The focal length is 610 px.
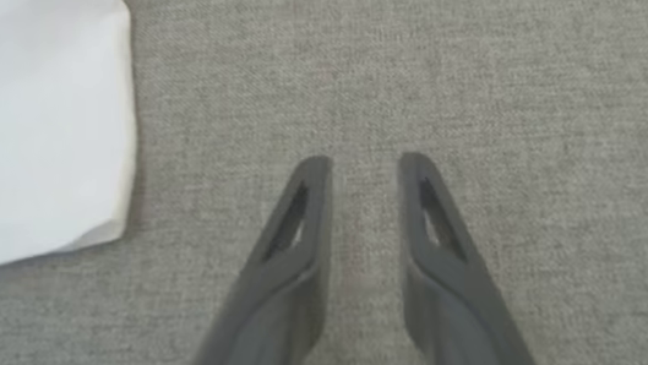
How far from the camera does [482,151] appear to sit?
0.129 meters

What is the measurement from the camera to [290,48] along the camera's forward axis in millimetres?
150

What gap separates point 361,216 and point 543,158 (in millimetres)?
40

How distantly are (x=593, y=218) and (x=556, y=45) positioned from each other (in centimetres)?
4.4

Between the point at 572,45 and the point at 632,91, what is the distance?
0.018 m

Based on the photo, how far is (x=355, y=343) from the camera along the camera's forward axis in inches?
4.55

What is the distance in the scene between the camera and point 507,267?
0.385 feet

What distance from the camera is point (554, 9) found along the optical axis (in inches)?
5.65

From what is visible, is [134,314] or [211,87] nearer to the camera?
[134,314]

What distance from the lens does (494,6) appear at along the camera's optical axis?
14.6cm

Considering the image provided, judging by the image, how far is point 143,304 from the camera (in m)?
0.126

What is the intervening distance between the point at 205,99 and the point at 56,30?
0.144 feet

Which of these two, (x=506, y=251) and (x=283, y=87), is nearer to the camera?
(x=506, y=251)

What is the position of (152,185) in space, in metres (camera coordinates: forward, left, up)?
(0.138, 0.037, 0.000)

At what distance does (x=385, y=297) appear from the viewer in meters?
0.119

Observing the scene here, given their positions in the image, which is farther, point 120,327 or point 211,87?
point 211,87

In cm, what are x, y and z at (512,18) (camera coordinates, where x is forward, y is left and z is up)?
(14.4, -4.7, 4.1)

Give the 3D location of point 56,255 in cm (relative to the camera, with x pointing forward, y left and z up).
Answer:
(13.5, 5.5, -1.5)

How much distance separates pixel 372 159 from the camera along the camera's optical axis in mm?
132
